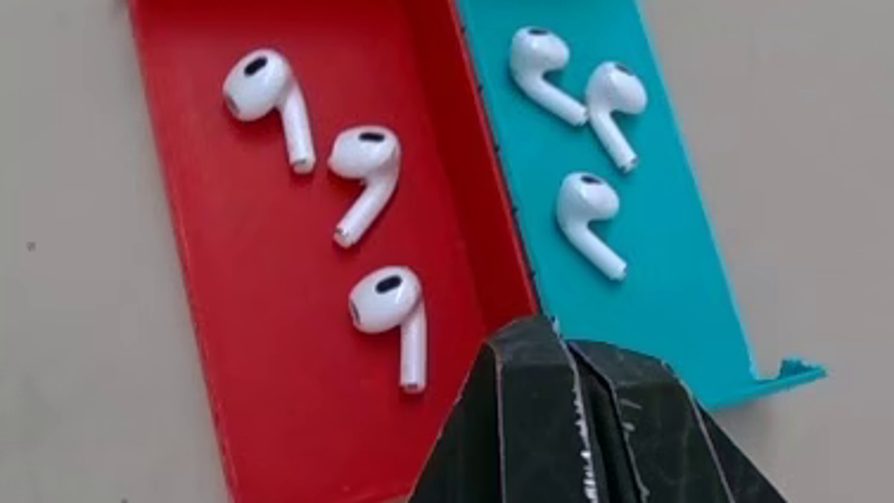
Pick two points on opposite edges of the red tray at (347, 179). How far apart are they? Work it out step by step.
Real size ≈ 8.0 cm
Edges: (174, 216), (492, 149)
Apparent size = √((492 − 174)² + (216 − 149)²) = 325 px
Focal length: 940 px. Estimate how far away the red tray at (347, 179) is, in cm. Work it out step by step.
Depth = focal length × real size ÷ apparent size = 940 × 8.0 ÷ 325 = 23.1 cm
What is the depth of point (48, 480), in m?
0.208
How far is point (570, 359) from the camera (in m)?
0.080
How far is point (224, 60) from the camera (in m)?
0.242
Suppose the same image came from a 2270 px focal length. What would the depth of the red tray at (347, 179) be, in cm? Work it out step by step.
Depth = focal length × real size ÷ apparent size = 2270 × 8.0 ÷ 325 = 55.9 cm
